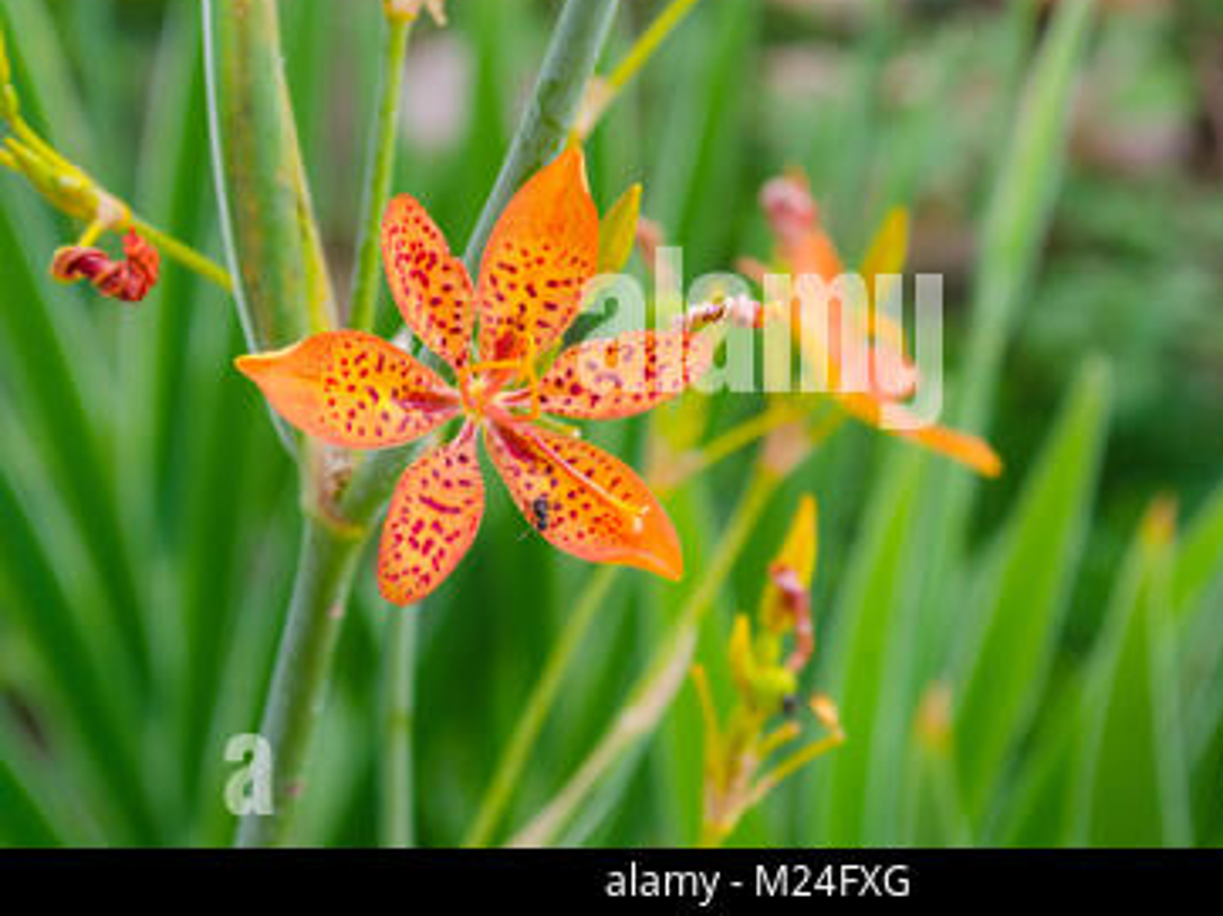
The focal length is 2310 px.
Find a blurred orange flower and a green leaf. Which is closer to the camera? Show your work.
Blurred orange flower: at (856, 332), depth: about 31.1 cm
Green leaf: at (1032, 589), depth: about 50.4 cm
Depths: 31.1 < 50.4
Answer: blurred orange flower
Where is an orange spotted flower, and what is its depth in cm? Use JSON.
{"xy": [494, 390], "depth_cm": 25.4}
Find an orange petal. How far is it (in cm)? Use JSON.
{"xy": [353, 390], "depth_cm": 24.0}
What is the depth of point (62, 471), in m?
0.513
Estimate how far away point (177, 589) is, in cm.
52.8
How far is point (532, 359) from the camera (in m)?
0.254
